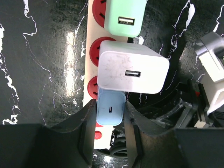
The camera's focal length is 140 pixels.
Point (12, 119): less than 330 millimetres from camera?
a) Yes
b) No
a)
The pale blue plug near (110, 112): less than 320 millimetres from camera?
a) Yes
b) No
a)
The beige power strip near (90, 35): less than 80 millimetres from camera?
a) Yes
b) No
b)
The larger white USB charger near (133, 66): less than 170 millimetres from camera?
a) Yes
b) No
a)
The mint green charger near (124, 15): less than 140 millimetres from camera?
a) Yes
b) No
a)
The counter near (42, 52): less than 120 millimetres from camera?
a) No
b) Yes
a)
